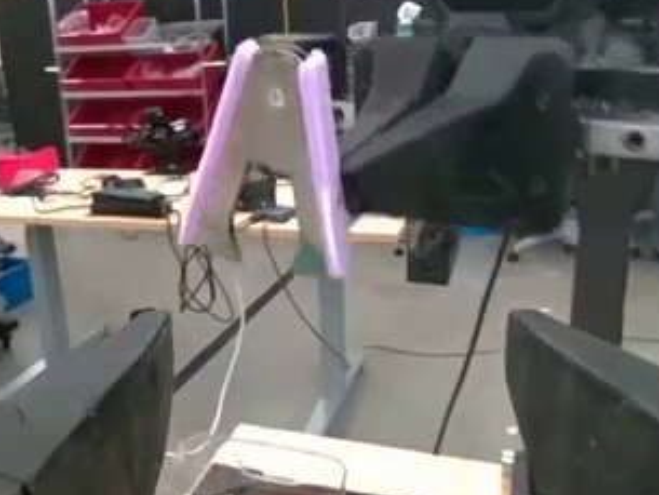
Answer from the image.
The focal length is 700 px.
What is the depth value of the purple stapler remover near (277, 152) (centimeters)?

15.4

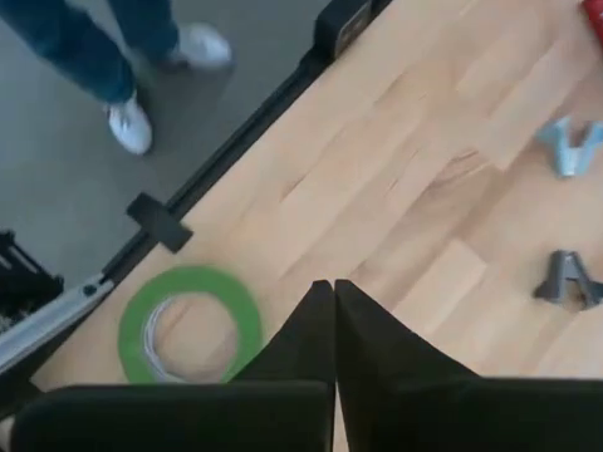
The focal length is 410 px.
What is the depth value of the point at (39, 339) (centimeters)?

30.9

